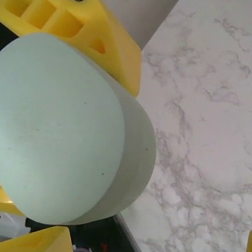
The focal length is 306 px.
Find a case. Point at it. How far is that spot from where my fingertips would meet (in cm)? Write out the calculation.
Where the fingertips would meet: at (162, 238), depth ≈ 9.4 cm
Case: at (56, 130), depth ≈ 7.3 cm
Forward = object depth - fingertip depth = 7.3 - 9.4 = -2.1 cm
Right of the fingertips ≈ -2.5 cm
Down from the fingertips ≈ -3.4 cm
Straight-line distance = √(forward² + right² + down²) = √((-2.1)² + (-2.5)² + (-3.4)²) = 4.7 cm
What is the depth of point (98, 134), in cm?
7.1
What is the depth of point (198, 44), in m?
0.572
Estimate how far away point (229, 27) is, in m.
0.534
